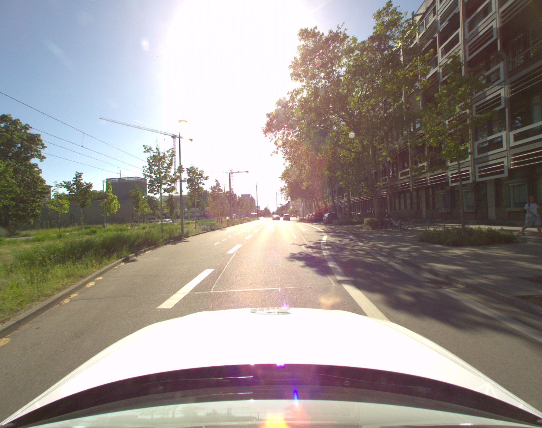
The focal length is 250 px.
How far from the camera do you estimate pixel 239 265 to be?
751 centimetres

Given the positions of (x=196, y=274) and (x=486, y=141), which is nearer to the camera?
(x=196, y=274)

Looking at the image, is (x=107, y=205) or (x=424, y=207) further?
(x=107, y=205)

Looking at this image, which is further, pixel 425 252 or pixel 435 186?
pixel 435 186

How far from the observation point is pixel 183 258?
351 inches

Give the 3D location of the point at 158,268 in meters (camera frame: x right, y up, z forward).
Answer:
(-3.38, -1.60, 7.31)

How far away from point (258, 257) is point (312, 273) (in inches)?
118

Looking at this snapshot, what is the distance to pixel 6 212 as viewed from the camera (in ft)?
102

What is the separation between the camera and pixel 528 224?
1116cm

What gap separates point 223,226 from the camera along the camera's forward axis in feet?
97.2

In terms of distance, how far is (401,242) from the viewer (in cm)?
1127

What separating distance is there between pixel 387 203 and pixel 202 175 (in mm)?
23295

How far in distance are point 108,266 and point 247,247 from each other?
576 cm

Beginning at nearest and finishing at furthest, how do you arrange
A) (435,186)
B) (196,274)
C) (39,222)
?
(196,274) → (435,186) → (39,222)

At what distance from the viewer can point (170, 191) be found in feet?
51.0

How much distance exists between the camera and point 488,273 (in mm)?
5539

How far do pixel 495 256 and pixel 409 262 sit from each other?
2.34 m

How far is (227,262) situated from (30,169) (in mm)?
38192

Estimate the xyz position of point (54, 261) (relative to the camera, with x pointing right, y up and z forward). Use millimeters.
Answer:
(-6299, -1374, 7059)

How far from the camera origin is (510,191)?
15476 mm

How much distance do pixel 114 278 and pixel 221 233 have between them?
14659mm

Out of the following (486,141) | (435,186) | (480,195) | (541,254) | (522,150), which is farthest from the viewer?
(435,186)

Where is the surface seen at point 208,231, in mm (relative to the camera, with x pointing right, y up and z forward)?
(-5836, -1623, 22767)
